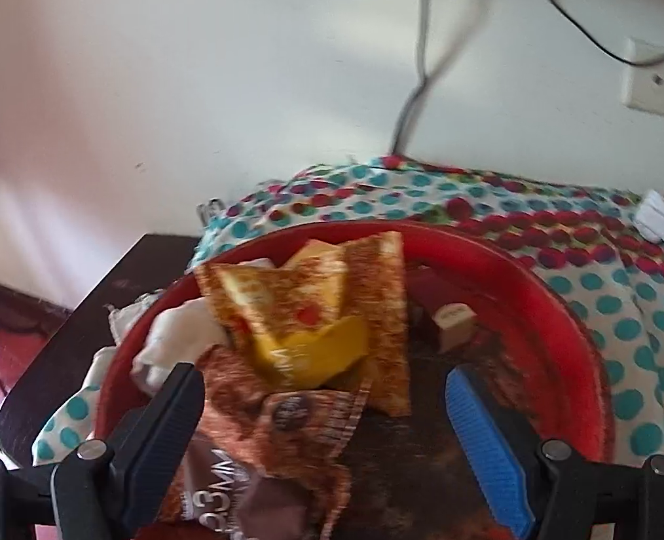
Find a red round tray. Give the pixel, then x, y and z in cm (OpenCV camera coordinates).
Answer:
(580, 329), at (16.5, 4.0, 22.9)

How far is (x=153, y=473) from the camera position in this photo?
72mm

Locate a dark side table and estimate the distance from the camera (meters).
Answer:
[82,329], 0.532 meters

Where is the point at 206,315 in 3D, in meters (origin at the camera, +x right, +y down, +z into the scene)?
(-0.088, 0.032, 0.273)

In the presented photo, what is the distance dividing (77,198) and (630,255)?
97.1cm

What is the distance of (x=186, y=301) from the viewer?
1.003 feet

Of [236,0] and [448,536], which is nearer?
[448,536]

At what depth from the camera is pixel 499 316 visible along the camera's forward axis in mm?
294

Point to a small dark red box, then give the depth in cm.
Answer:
(452, 322), 26.1 cm

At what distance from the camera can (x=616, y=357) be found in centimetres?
24.4

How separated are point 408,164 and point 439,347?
288mm

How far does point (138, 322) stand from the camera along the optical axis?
0.272 m

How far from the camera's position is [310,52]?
442mm

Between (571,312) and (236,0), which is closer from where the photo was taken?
(571,312)

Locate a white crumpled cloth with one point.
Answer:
(174, 341)

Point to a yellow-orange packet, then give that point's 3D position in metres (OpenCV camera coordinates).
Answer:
(318, 309), at (-0.008, 0.024, 0.244)

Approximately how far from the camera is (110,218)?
2.463 feet

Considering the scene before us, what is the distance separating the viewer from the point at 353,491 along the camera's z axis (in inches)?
8.08

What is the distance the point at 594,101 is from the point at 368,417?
1.400ft

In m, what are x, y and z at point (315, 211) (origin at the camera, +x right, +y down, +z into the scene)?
(-0.018, -0.065, 0.441)

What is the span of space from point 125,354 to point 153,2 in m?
0.486

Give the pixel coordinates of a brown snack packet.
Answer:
(264, 467)

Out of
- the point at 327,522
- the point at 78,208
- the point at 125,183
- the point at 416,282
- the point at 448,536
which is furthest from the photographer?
the point at 78,208
